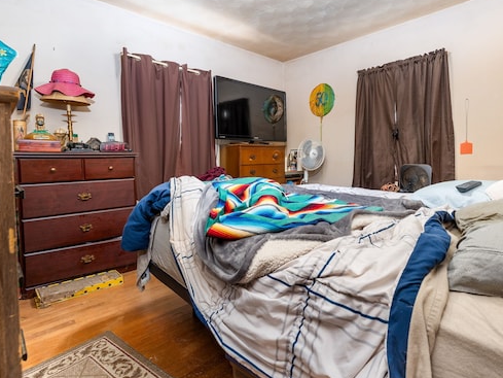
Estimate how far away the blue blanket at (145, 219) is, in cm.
153.4
